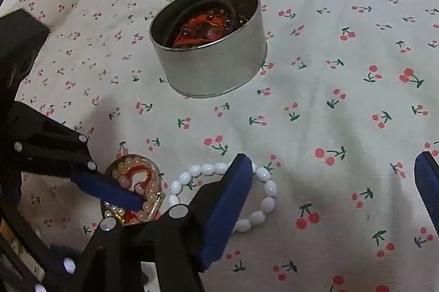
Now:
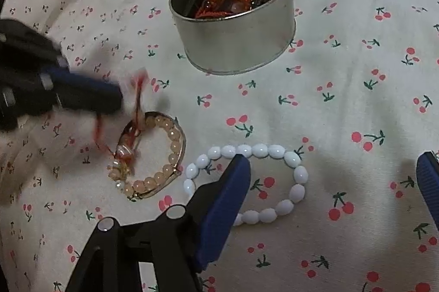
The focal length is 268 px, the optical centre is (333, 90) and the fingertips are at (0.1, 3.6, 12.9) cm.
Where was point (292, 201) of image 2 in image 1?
[263, 212]
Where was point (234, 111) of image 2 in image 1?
[210, 132]
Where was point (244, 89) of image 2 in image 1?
[219, 111]
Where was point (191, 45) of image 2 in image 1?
[171, 71]
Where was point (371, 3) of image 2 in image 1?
[337, 23]
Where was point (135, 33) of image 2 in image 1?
[120, 59]
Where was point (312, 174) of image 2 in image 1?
[281, 188]
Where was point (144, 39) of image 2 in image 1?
[128, 64]
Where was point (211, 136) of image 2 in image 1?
[191, 156]
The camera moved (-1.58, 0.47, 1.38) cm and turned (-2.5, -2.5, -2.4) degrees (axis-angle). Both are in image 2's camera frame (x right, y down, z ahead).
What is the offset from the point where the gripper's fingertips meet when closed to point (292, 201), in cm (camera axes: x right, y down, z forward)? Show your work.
Same point in image 1: (263, 212)
Lens distortion: too large to triangulate
Depth ~ 13.1 cm
Right of the camera ~ -2.2 cm
Down from the camera ~ 5.8 cm
From the fingertips = (right, down, depth) - fingertips = (-2.2, 5.8, 13.1) - (0.1, 3.6, 12.9) = (-2.3, 2.2, 0.2) cm
Between the fingers? no
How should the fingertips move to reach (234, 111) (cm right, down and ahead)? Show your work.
Same point in image 1: (210, 132)
Lens distortion: too large to triangulate
Depth ~ 16.2 cm
Right of the camera ~ -6.3 cm
Down from the camera ~ 1.3 cm
From the fingertips = (right, down, depth) - fingertips = (-6.3, 1.3, 16.2) - (0.1, 3.6, 12.9) = (-6.4, -2.3, 3.3) cm
Between the fingers? no
